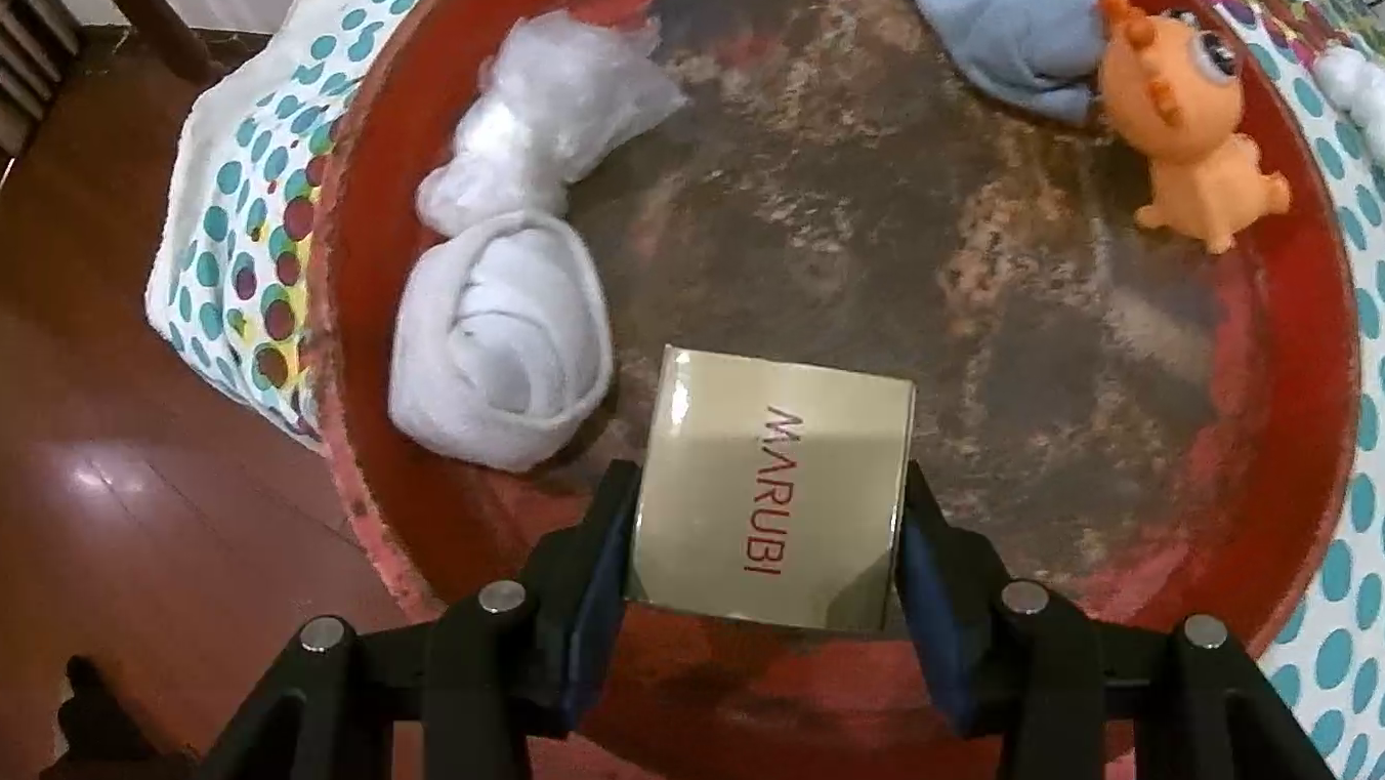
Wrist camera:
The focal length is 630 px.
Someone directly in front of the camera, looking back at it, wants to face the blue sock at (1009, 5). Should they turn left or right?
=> Left
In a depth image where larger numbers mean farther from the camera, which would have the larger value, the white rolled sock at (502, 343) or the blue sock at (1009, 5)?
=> The blue sock
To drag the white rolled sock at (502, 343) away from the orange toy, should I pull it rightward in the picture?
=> No
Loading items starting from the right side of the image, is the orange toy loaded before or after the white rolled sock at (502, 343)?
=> Before
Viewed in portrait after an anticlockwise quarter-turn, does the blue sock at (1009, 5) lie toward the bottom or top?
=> Top
